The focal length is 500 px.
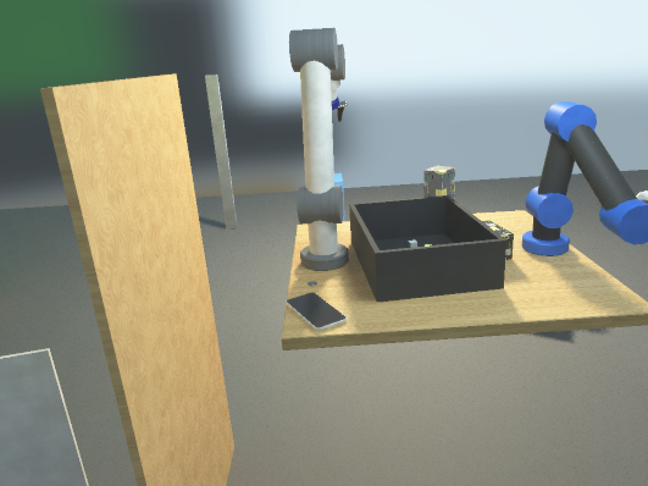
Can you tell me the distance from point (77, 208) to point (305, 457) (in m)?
1.417

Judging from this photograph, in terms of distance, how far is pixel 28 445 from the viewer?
156.4cm

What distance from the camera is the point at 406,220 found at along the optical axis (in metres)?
1.479

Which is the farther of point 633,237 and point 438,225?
point 438,225

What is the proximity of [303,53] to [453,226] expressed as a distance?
63.0cm

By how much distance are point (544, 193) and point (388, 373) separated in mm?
1385

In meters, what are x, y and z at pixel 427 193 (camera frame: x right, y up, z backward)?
(0.319, 0.152, -1.519)

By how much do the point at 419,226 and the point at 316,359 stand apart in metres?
1.290

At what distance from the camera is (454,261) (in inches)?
43.67

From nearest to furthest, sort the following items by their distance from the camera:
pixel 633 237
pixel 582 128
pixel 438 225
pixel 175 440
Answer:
1. pixel 633 237
2. pixel 582 128
3. pixel 175 440
4. pixel 438 225

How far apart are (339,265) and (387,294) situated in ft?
0.741

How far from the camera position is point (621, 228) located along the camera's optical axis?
107.5cm

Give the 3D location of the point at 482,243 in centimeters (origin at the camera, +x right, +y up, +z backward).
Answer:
(35.4, -0.1, -110.0)

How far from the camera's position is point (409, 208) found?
1.467 meters

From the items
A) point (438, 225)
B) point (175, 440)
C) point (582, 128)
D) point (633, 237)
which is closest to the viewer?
point (633, 237)

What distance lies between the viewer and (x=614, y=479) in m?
1.730

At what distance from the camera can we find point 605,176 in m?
1.128

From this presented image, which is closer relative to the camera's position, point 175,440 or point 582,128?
point 582,128

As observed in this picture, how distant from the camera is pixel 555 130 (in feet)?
3.974

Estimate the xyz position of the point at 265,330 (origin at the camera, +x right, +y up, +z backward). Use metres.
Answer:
(-0.332, -0.498, -2.874)

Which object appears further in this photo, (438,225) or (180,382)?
(438,225)

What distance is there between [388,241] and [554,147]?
517 mm

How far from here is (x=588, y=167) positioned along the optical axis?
1157 mm
